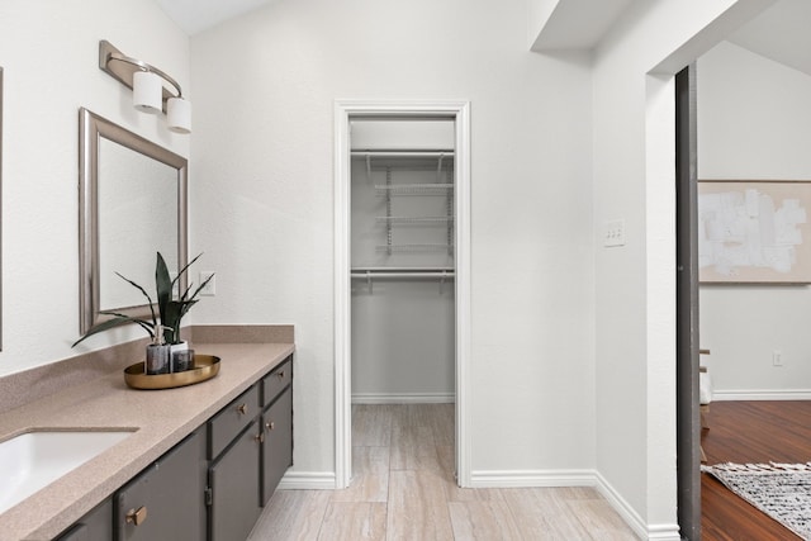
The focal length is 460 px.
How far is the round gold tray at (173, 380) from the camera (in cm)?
151.6
